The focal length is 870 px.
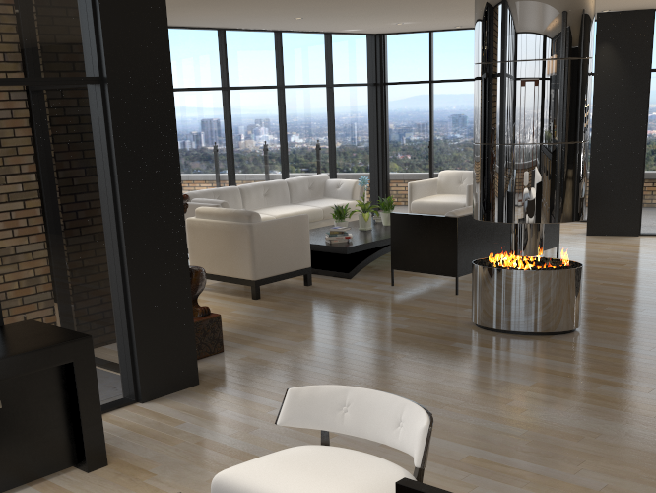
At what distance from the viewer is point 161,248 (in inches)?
224

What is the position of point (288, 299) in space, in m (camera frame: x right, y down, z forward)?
(-0.39, 0.52, 8.54)

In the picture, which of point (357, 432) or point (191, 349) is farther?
point (191, 349)

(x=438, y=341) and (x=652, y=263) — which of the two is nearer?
(x=438, y=341)

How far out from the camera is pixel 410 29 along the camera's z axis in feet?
41.6

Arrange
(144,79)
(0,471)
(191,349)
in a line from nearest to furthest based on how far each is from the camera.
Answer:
(0,471) → (144,79) → (191,349)

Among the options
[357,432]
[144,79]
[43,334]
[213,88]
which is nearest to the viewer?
[357,432]

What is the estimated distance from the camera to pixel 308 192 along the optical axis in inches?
475

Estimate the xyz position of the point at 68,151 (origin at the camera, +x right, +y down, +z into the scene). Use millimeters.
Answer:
(-1532, -552, 5257)

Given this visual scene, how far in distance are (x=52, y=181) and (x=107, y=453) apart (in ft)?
5.31

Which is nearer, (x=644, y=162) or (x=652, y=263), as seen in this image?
(x=652, y=263)

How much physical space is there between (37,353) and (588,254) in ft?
24.4

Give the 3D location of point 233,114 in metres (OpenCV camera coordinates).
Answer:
(-1.20, -1.66, 11.47)

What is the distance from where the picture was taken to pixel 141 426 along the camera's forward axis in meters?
5.23

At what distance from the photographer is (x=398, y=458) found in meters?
4.59

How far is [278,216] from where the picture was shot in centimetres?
1085

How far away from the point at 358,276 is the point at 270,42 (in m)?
3.93

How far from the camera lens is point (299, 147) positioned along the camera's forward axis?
12.4 metres

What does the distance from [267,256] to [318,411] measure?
195 inches

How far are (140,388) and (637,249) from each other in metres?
6.92

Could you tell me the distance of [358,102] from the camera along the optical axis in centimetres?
1326

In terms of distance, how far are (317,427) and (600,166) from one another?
8.59 metres

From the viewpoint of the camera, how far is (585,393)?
550cm
